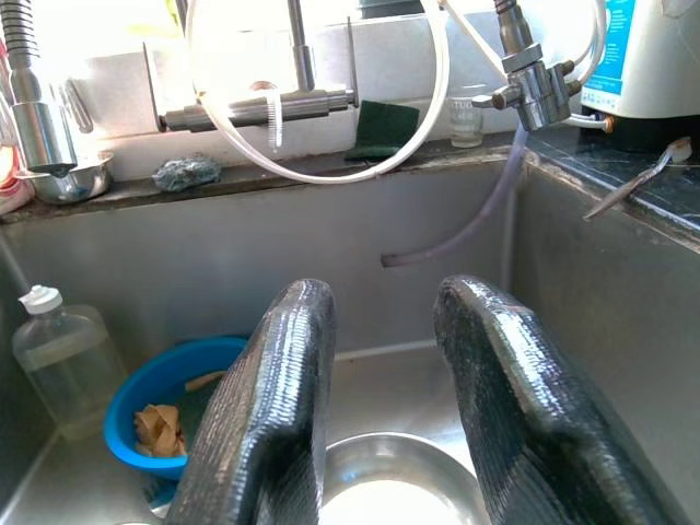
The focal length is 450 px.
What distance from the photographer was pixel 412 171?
431 millimetres

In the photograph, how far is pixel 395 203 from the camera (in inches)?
17.57

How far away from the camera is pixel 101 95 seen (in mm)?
434

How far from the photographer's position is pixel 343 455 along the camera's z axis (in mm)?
371

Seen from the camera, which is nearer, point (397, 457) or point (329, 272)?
point (397, 457)

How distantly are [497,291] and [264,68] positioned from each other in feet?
1.340

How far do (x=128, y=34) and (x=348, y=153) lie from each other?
25.1 centimetres

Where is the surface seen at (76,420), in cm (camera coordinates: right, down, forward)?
(-28.6, 16.5, 44.4)

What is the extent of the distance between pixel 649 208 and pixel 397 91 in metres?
0.271

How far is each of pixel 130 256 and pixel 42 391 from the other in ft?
0.506

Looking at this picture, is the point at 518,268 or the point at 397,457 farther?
the point at 518,268

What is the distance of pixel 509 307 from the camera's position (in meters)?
0.074

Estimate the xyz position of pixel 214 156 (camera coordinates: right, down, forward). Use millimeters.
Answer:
(-145, -109, 455)

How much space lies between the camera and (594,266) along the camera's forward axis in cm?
32.8

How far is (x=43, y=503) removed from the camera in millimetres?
387

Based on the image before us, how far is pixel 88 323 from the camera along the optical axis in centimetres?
43.1

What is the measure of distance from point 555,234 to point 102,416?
48.5 centimetres

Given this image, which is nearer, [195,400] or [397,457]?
[397,457]

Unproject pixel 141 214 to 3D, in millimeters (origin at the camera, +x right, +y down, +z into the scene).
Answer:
(-208, -45, 426)

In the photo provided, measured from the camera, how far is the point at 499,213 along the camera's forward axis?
1.501 feet

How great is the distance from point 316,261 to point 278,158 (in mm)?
120
